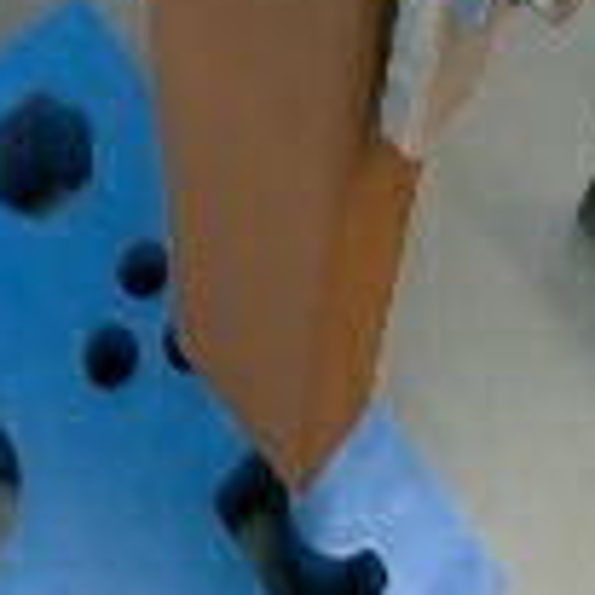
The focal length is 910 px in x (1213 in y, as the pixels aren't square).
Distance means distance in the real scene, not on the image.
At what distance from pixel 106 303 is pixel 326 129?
174 millimetres

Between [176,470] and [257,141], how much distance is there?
5.51 inches

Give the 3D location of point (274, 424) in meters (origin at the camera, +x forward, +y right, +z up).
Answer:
(0.223, -0.006, -0.023)

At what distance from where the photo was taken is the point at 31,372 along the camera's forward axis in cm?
28.9

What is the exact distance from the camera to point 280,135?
0.151 m

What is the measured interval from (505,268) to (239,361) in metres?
0.182

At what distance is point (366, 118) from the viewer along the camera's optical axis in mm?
140

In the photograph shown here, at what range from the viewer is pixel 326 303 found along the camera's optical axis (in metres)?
0.173

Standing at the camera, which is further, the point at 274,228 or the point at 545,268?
the point at 545,268

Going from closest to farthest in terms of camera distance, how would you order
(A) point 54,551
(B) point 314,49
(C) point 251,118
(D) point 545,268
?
(B) point 314,49 → (C) point 251,118 → (A) point 54,551 → (D) point 545,268

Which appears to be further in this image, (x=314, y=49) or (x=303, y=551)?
(x=303, y=551)

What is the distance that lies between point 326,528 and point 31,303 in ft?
0.361

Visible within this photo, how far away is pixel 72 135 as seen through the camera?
1.126 ft

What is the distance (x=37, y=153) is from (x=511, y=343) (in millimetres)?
193

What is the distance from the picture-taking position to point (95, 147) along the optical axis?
0.322 metres

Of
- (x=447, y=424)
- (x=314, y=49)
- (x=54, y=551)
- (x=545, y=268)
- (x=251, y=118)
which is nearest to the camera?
(x=314, y=49)

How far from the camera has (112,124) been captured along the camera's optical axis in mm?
326

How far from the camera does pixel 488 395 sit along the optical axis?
13.79 inches

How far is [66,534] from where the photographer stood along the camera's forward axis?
271mm

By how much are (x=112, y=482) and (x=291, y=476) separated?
71 millimetres

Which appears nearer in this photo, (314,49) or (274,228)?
(314,49)

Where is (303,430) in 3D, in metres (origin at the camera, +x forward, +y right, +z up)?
(0.212, 0.001, -0.022)

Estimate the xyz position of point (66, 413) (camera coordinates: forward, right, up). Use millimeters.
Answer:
(285, -73, -27)
